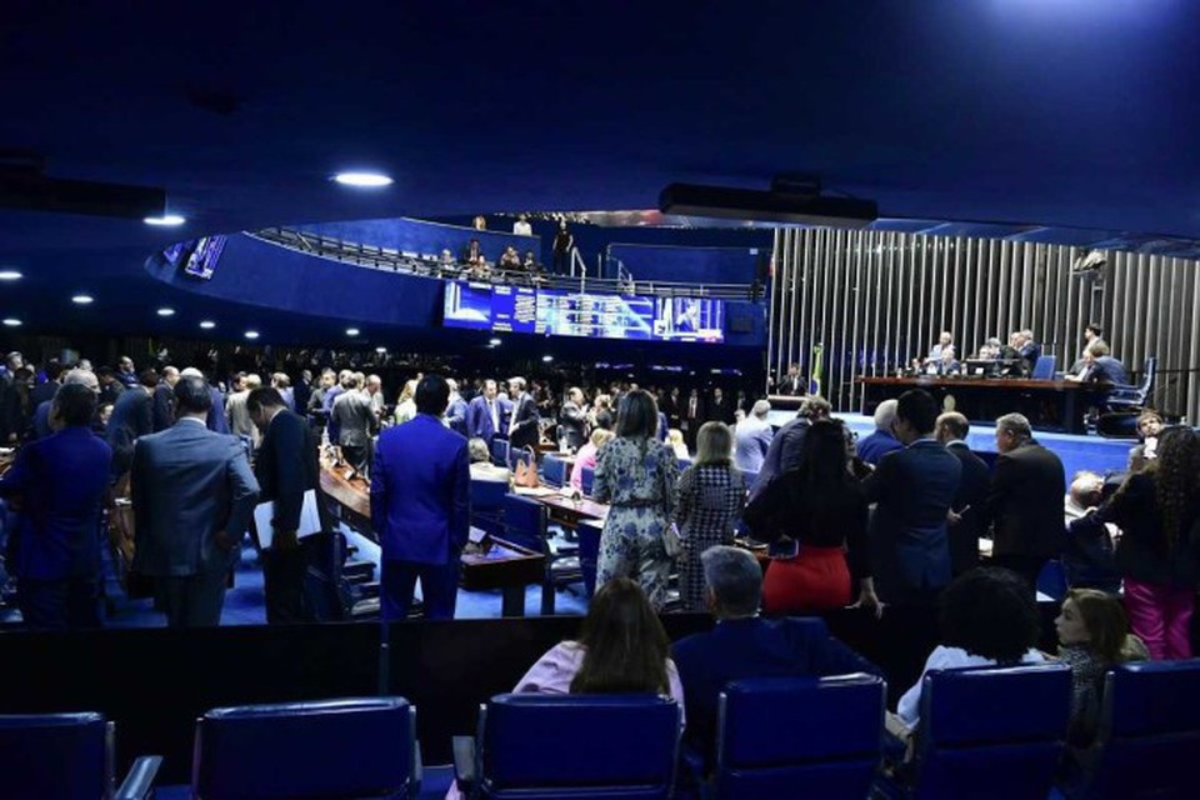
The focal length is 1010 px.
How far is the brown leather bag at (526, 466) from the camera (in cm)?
771.7
